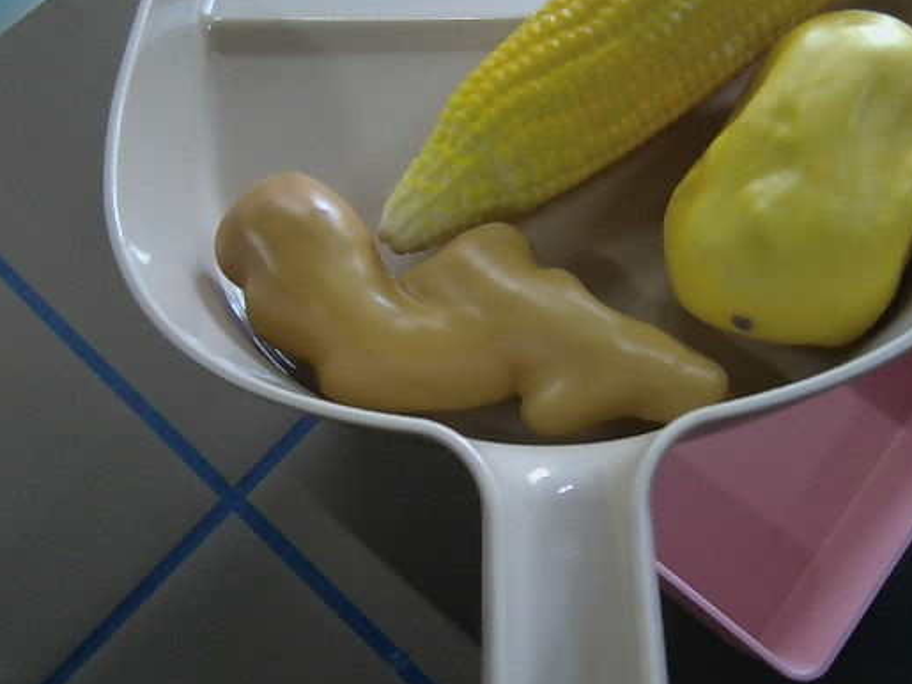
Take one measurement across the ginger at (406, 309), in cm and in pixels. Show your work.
Physical size ≈ 12.4 cm
Edges: (219, 263), (724, 387)
Size in pixels = √((724 - 219)² + (387 - 263)²) = 520 px
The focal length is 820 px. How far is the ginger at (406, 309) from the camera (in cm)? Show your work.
Distance = focal length × physical size / size in pixels = 820 × 12.4 / 520 = 19.6 cm
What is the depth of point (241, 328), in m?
0.204
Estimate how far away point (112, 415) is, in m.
0.512
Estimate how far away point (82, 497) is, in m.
0.494
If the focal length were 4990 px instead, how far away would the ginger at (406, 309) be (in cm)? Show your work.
Distance = focal length × physical size / size in pixels = 4990 × 12.4 / 520 = 119.0 cm
